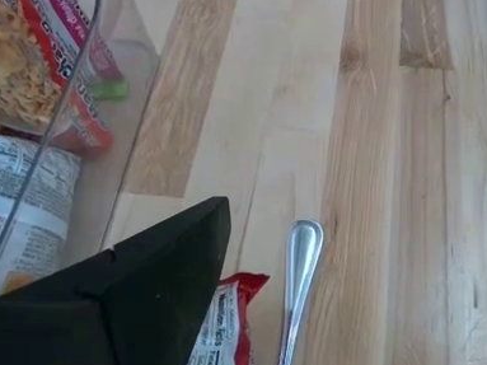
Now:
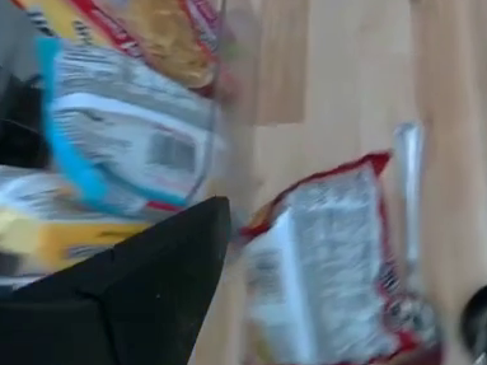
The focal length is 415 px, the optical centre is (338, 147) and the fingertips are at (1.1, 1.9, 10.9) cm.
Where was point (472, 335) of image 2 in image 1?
out of view
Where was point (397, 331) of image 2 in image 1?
out of view
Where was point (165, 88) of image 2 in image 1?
out of view
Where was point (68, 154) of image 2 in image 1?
out of view
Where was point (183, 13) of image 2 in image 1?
[34, 39]
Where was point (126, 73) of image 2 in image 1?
out of view
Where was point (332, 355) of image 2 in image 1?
out of view
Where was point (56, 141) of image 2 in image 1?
out of view
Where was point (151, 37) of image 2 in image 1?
out of view
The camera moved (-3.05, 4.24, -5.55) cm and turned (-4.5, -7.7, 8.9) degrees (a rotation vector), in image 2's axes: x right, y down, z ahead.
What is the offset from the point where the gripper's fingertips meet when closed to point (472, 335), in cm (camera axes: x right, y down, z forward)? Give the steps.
Match in image 1: out of view, so can't triangulate
Depth ≈ 24.8 cm
Right of the camera = (x − centre x) × depth ÷ focal length = (472 − 338) × 24.8 ÷ 415 = 8.0 cm
Down from the camera = (y − centre y) × depth ÷ focal length = (335 − 147) × 24.8 ÷ 415 = 11.2 cm
From the fingertips = (right, down, depth) − fingertips = (8.0, 11.2, 24.8) − (1.1, 1.9, 10.9) = (6.9, 9.3, 13.9) cm
Would closing now pinch that exact spot? no
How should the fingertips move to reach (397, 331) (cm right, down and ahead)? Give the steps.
Match in image 1: out of view, so can't triangulate
Depth ≈ 24.1 cm
Right of the camera = (x − centre x) × depth ÷ focal length = (397 − 338) × 24.1 ÷ 415 = 3.4 cm
Down from the camera = (y − centre y) × depth ÷ focal length = (331 − 147) × 24.1 ÷ 415 = 10.7 cm
From the fingertips = (right, down, depth) − fingertips = (3.4, 10.7, 24.1) − (1.1, 1.9, 10.9) = (2.3, 8.8, 13.2) cm
Would closing now pinch that exact spot? no
